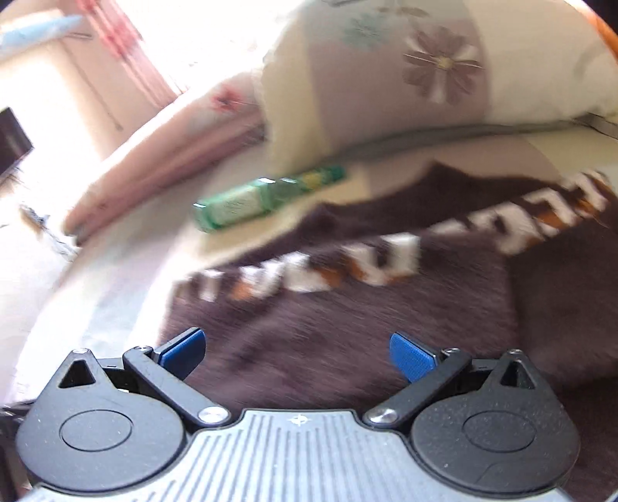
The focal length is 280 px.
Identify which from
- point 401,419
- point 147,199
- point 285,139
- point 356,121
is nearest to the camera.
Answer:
point 401,419

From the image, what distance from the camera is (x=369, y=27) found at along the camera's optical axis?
28.2 centimetres

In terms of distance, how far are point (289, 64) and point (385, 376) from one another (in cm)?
42.7

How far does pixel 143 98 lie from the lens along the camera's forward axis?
2003 mm

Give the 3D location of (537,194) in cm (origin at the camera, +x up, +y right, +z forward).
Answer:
(6.2, 21.3, 18.3)

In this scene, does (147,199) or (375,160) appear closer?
(375,160)

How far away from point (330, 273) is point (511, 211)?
0.169 m

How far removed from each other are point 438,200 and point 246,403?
245 mm

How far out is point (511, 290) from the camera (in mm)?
160

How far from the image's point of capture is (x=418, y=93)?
0.990ft

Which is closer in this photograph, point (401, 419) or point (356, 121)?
point (401, 419)

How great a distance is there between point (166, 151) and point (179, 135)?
0.254 feet

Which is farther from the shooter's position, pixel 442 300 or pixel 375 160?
pixel 375 160

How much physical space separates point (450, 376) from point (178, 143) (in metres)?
0.781

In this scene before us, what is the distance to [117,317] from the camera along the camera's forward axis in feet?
1.403

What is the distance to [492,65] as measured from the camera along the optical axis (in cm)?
23.6

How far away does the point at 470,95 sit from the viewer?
275 mm

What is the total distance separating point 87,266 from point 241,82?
2.392 ft

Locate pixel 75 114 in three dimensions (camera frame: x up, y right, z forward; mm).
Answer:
(1189, -1763, 1528)

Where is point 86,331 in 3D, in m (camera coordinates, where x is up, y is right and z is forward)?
(-0.137, -0.436, 0.462)

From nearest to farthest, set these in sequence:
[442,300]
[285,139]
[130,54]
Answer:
1. [442,300]
2. [285,139]
3. [130,54]

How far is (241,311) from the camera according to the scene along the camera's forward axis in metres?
0.264

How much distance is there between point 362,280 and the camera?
0.226 m
